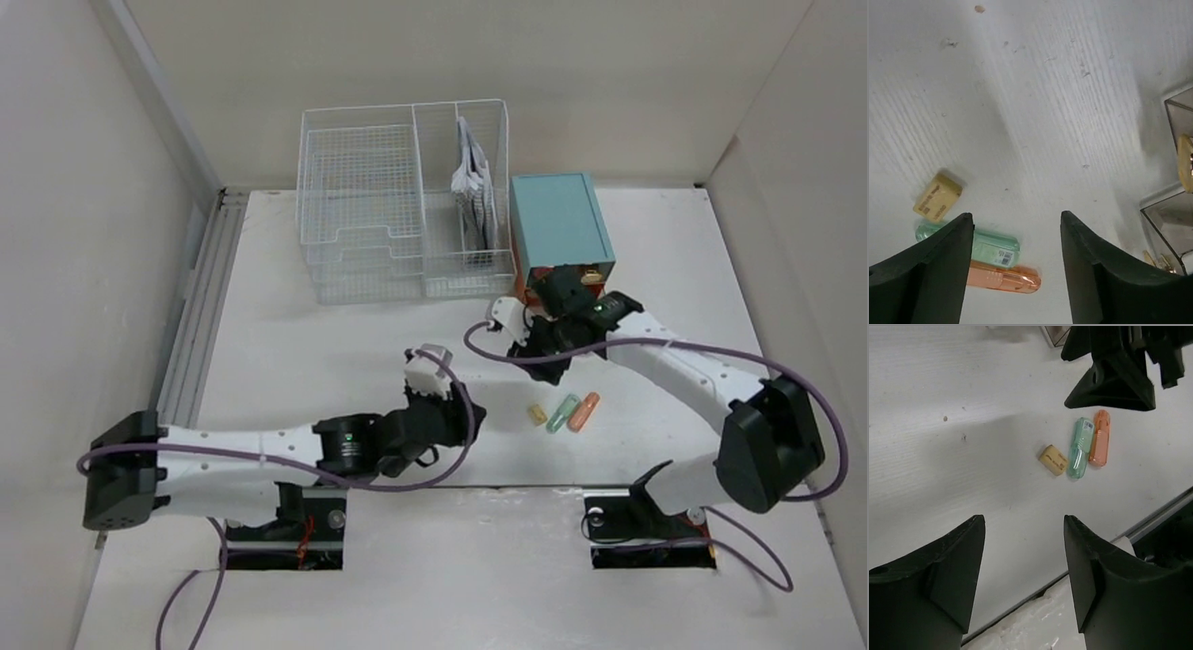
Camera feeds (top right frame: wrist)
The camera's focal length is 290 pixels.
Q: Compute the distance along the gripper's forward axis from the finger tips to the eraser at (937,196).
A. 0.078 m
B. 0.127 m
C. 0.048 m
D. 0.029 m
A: C
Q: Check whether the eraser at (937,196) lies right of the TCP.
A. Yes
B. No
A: B
